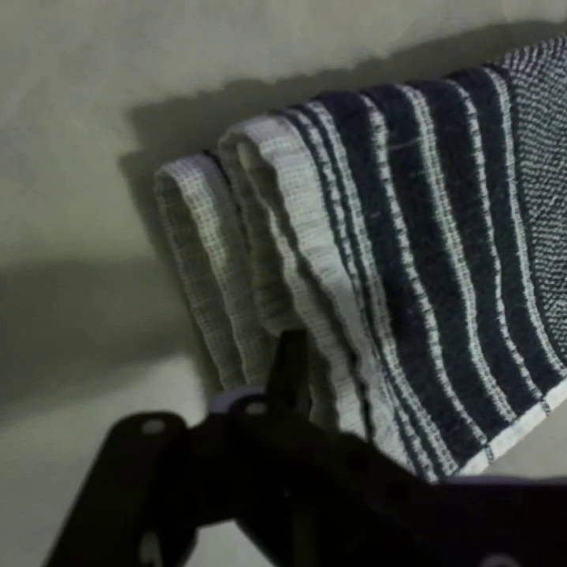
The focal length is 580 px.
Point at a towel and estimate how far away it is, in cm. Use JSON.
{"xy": [470, 221], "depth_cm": 20.6}
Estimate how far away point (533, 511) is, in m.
0.09
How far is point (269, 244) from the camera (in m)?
0.17
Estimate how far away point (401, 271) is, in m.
0.19
